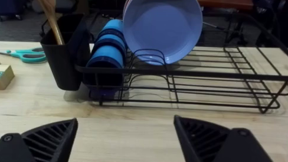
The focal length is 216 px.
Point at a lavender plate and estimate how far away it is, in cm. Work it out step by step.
Pixel: (161, 27)
Edges: (121, 31), (201, 31)
Span in pixels = 201 - 121 = 80 px
True span: about 17.8 cm
Depth = focal length * true span / span in pixels = 216 * 17.8 / 80 = 48.1 cm
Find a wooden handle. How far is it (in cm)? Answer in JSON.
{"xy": [50, 21], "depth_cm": 40.3}
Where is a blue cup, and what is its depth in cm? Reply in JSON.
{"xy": [108, 48], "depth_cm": 43.0}
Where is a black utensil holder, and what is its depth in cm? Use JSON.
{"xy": [67, 53], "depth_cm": 35.8}
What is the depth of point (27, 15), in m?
3.124
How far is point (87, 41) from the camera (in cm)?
47.8
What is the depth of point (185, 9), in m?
0.478
